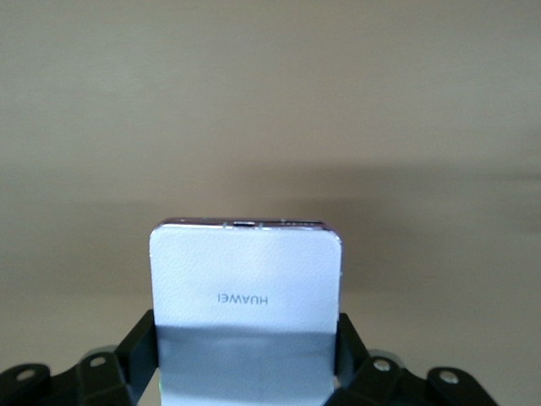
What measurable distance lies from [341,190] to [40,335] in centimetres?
33.1

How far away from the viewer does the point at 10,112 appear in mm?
276

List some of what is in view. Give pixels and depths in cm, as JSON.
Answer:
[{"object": "phone", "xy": [246, 314], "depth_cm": 12.7}]

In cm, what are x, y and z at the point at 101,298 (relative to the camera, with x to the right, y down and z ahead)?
(-16.7, 9.1, 31.7)

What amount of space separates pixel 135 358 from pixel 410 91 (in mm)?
279

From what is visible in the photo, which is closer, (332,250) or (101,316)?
(332,250)

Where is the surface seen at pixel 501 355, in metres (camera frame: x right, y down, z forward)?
(0.243, 0.161, 0.344)

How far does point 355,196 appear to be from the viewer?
30.1 centimetres

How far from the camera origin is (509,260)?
319 millimetres

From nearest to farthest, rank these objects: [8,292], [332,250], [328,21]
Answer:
[332,250], [328,21], [8,292]

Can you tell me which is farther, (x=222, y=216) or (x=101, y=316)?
(x=101, y=316)

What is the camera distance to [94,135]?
0.28 m

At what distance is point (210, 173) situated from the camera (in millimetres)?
292

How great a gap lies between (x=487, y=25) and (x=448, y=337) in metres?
0.30

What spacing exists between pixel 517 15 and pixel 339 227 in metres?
0.23

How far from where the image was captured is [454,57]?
10.81 inches

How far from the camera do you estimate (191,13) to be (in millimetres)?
262

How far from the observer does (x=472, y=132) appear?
289 millimetres
